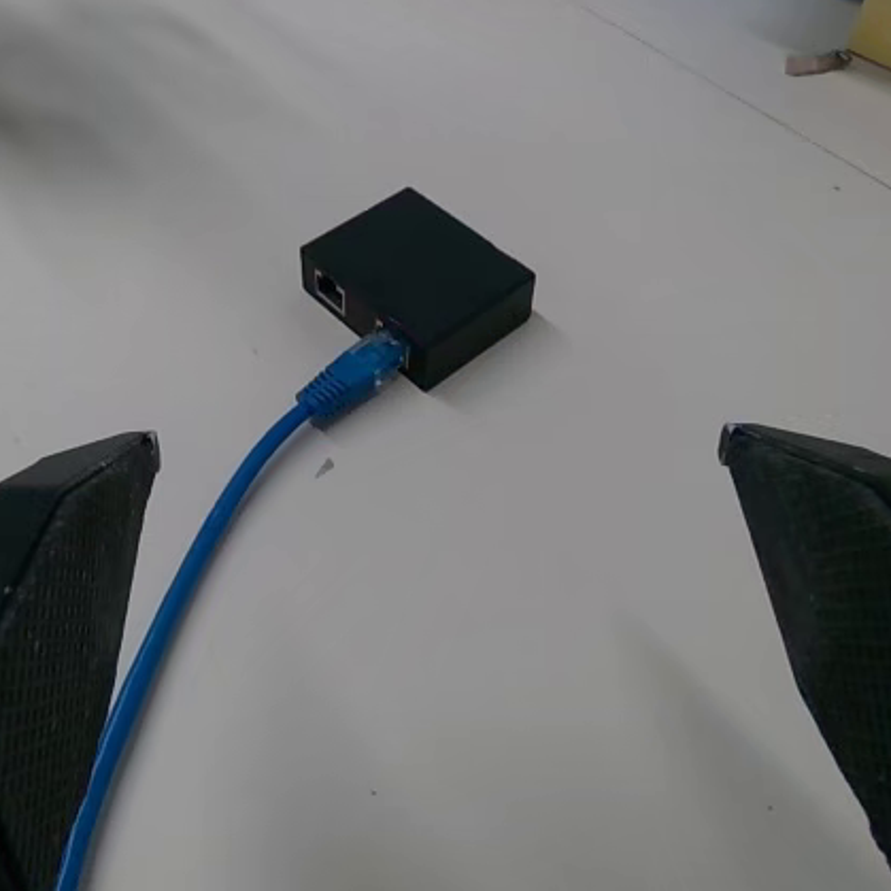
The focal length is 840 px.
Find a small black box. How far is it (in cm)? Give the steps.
Pixel: (402, 269)
Opposite edges: (347, 221), (492, 343)
Span in pixels = √((492 − 347)² + (343 − 221)²) = 189 px
Physical span ≈ 5.7 cm
Depth = focal length × physical span / span in pixels = 840 × 5.7 / 189 = 25.3 cm
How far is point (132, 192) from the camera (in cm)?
29.1
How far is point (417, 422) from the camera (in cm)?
22.9
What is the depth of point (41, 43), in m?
0.350
